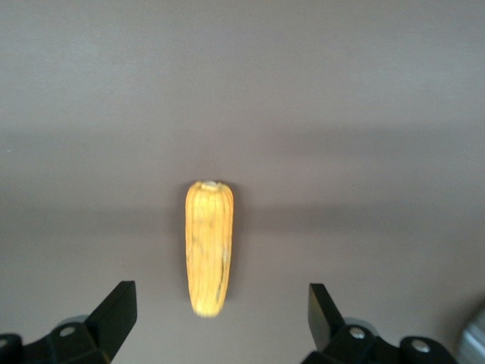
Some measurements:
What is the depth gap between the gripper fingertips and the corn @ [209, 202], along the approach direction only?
0.128 meters.
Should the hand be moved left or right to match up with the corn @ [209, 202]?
My answer: left.
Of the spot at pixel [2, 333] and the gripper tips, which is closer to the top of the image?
The gripper tips are nearer the top of the image than the spot at pixel [2, 333].
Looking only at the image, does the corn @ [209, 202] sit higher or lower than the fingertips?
The corn @ [209, 202] is higher in the image.
